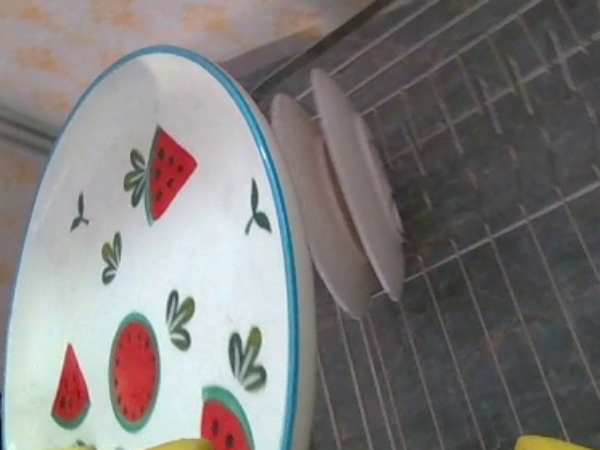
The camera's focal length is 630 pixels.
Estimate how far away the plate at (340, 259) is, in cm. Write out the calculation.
Actual size: about 16.4 cm
Opposite edges: (278, 95), (362, 314)
Size in pixels = sqrt((362 - 278)^2 + (314 - 95)^2) = 235 px
Distance from the camera = focal length * actual size / size in pixels = 630 * 16.4 / 235 = 44.0 cm
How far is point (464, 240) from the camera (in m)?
0.520
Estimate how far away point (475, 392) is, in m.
0.480
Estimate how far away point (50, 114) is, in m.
0.825
